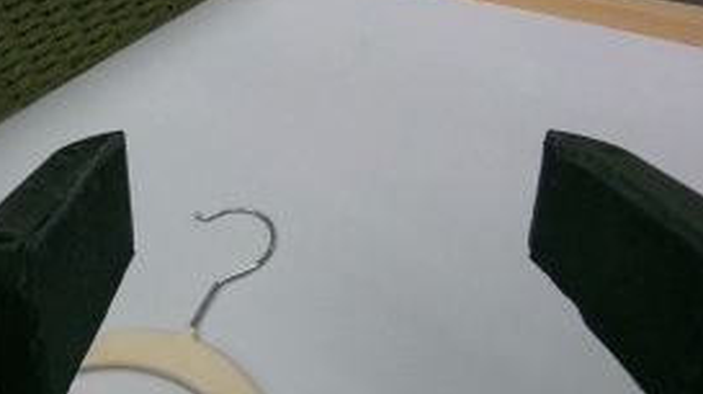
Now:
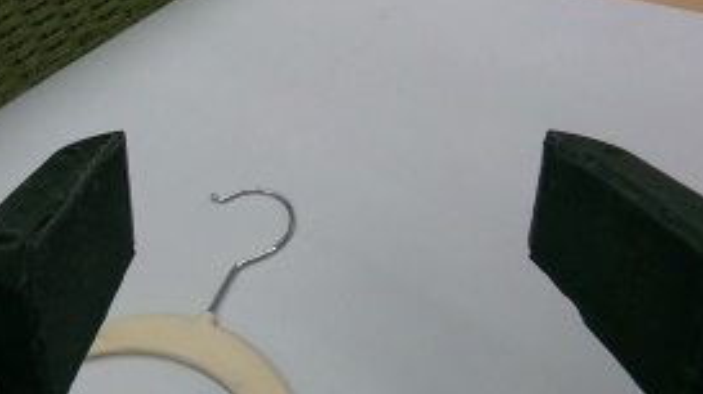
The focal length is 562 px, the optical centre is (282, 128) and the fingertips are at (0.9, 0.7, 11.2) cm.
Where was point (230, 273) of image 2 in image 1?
[212, 289]
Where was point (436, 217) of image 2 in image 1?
[417, 232]
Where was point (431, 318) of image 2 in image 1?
[411, 329]
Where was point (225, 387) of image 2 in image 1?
out of view
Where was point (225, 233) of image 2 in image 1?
[207, 250]
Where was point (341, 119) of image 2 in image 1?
[323, 140]
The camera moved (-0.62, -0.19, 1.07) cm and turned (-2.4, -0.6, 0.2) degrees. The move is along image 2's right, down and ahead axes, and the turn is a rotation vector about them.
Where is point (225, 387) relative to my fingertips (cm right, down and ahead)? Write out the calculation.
In image 1: out of view, so can't triangulate
Depth by eye ≈ 22.8 cm
Right of the camera = (x - centre x) × depth / focal length = (225 - 282) × 22.8 / 562 = -2.3 cm
Down from the camera = (y - centre y) × depth / focal length = (387 - 128) × 22.8 / 562 = 10.5 cm
Offset = (right, down, depth) - fingertips = (-2.3, 10.5, 22.8) - (0.9, 0.7, 11.2) = (-3.2, 9.8, 11.6) cm
Would the fingertips close on that exact spot? no
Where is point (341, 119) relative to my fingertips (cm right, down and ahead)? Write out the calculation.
In image 1: (323, 140)
Lens distortion: small
Without the rotation = (323, 140) rotated by (2.4, 0.6, -0.2) degrees = (329, 116)
Shift in x = 329 - 341 = -12 px
Pixels from centre = 329 - 282 = 47 px
Depth = (focal length × move right - pixels from centre × move ahead) / shift = (562 × (-0.62) - 47 × 1.07) / (-12) = (-348.44 - 50.29) / (-12) = -398.73 / (-12) = 33.2 cm
Right of the camera = (x - centre x) × depth / focal length = (341 - 282) × 33.2 / 562 = 3.5 cm
Down from the camera = (y - centre y) × depth / focal length = (119 - 128) × 33.2 / 562 = -0.5 cm
Offset = (right, down, depth) - fingertips = (3.5, -0.5, 33.2) - (0.9, 0.7, 11.2) = (2.6, -1.2, 22.0) cm
Would the fingertips close on that exact spot? no
